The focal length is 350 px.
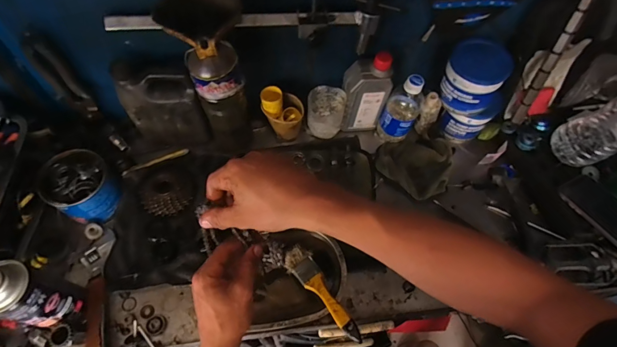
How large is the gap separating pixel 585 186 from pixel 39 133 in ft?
3.33

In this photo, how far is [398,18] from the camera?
550 mm

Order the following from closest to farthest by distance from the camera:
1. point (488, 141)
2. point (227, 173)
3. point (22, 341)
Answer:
point (227, 173) < point (22, 341) < point (488, 141)

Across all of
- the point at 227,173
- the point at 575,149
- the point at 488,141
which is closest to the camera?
the point at 227,173

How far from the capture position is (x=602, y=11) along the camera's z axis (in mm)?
507

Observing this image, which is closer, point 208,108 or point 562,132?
point 208,108

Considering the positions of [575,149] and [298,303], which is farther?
[575,149]

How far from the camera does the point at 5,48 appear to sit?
1.784 ft

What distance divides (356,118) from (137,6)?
414 mm

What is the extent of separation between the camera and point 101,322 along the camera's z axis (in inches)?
20.86

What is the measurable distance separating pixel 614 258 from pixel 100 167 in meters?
0.88

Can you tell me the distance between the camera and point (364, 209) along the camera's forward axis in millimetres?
344

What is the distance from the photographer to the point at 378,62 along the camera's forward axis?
0.60m

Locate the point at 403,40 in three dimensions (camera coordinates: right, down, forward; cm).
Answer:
(16.2, -22.7, 60.4)

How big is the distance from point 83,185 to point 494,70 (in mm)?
708

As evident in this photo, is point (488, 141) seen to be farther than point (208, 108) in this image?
Yes

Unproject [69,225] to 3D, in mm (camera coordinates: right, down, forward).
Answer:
(-411, 90, 611)

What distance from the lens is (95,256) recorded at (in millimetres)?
588

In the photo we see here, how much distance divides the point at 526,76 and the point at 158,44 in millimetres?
634

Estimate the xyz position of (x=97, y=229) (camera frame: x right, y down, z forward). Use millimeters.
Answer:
(-362, 95, 609)

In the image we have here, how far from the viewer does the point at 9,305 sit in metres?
0.42

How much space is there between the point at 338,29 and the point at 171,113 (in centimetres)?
31.0

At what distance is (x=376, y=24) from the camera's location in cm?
55.9
